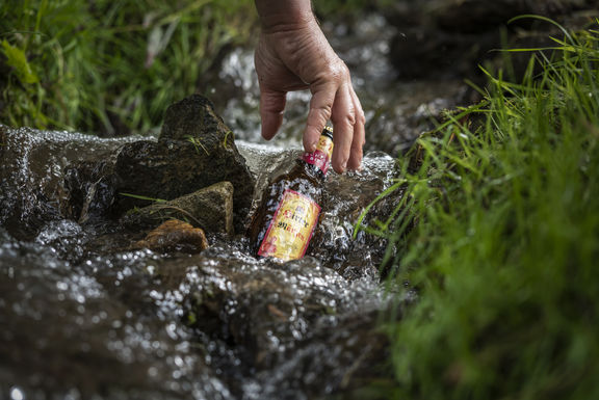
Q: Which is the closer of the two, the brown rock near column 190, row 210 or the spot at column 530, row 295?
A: The spot at column 530, row 295, it seems.
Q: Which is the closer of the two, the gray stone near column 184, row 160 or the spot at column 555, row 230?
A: The spot at column 555, row 230, it seems.
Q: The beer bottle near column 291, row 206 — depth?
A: The depth is 84.3 centimetres.
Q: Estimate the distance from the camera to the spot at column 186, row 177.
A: That's 93.2 centimetres.
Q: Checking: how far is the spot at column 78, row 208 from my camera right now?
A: The camera is 95.4 centimetres from the spot at column 78, row 208.
